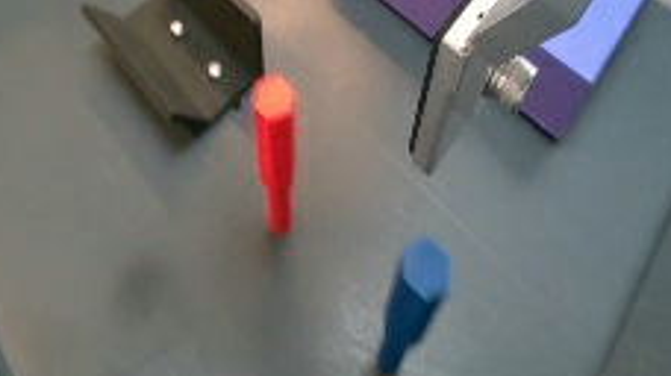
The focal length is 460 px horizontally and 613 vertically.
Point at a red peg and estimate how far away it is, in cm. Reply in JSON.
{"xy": [275, 101], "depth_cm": 23.6}
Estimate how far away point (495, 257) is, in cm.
30.5
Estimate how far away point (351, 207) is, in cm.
32.2
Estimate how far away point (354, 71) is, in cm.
37.8
